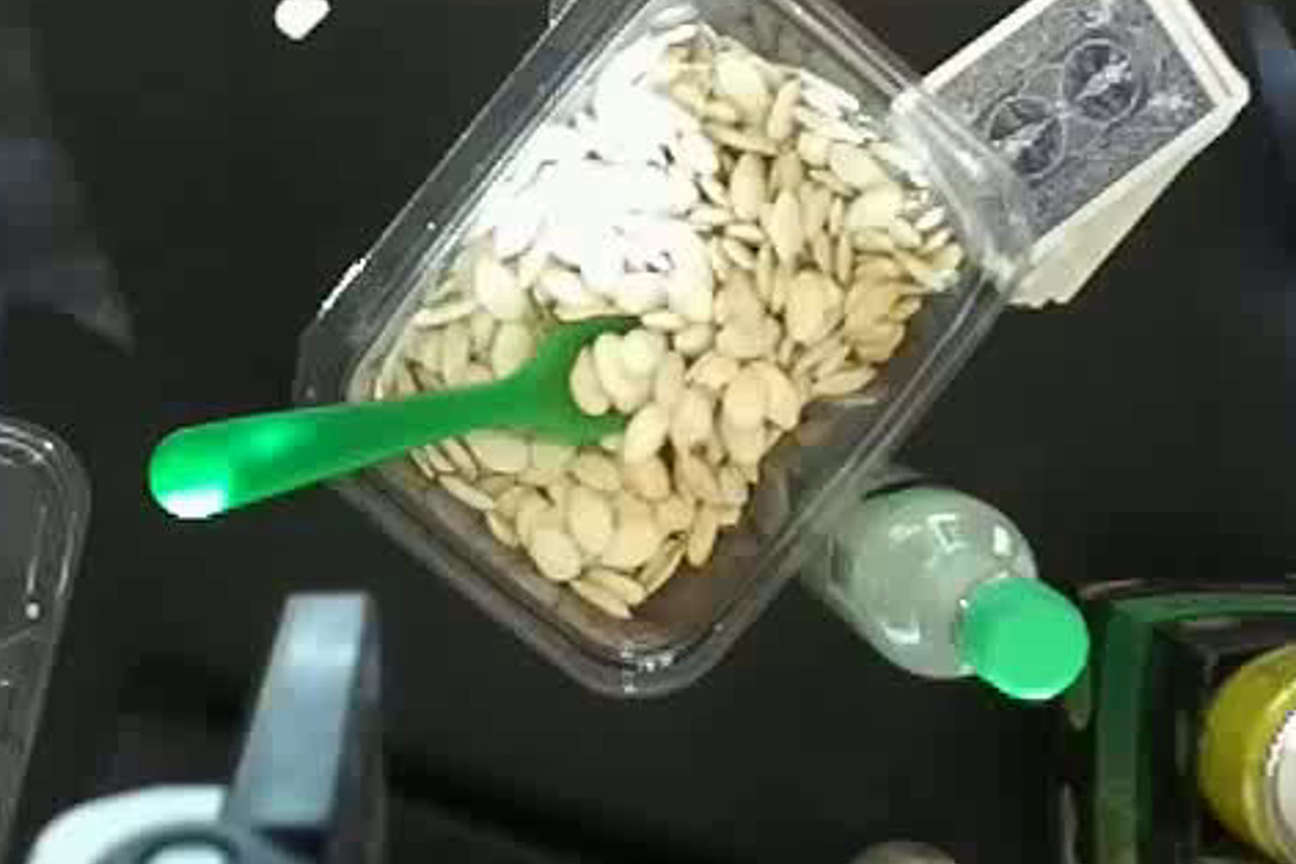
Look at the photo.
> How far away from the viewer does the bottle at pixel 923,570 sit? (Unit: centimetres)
55.6 centimetres
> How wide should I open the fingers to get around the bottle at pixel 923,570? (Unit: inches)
1.9 inches
